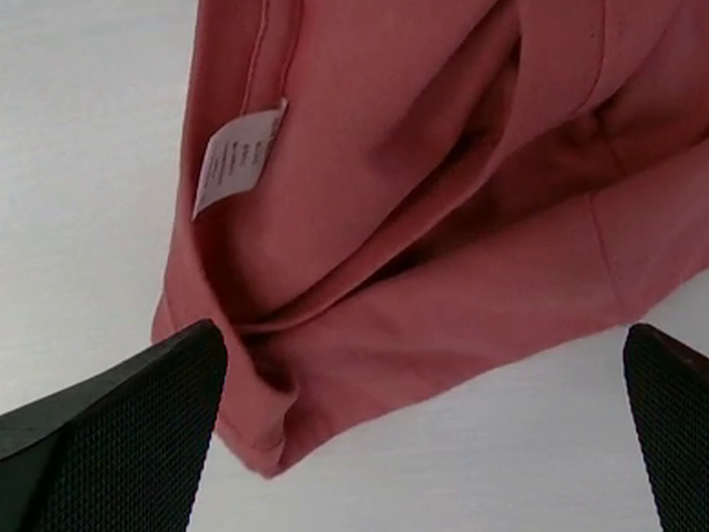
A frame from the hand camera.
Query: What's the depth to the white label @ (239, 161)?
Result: about 19.3 cm
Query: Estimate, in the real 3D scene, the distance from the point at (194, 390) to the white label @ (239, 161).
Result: about 7.6 cm
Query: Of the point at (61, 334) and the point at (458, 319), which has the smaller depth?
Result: the point at (458, 319)
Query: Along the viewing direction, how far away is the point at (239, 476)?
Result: about 25.5 cm
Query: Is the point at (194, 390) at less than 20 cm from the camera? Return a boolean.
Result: true
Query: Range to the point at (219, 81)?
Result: about 18.9 cm
